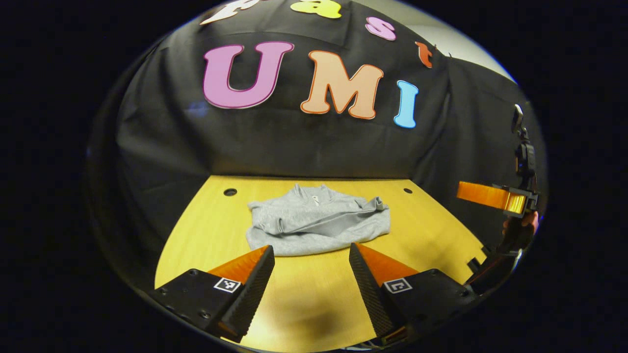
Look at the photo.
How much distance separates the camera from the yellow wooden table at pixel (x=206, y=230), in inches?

13.4 inches.

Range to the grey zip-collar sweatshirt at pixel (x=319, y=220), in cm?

39.9 centimetres.

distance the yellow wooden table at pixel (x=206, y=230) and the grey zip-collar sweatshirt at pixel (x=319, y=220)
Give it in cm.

32.1 centimetres.

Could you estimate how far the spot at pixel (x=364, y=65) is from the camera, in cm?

42.9 centimetres.

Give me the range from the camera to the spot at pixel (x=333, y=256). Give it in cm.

33.9 centimetres.

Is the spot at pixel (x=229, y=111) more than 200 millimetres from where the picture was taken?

Yes.

